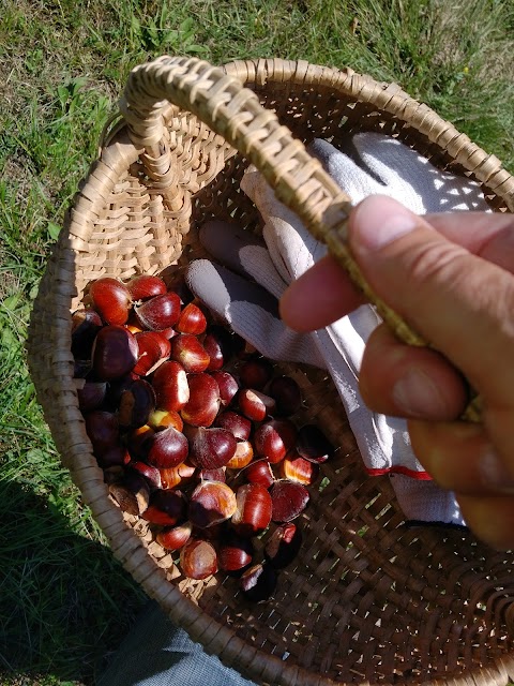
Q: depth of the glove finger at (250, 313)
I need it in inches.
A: Roughly 22.9 in.
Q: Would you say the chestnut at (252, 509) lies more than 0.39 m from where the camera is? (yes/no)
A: yes
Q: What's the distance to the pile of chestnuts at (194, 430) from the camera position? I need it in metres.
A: Approximately 0.577 m.
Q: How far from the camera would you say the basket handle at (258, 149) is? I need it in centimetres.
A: Roughly 40.5 cm.
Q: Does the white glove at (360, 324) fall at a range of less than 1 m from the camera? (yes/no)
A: yes
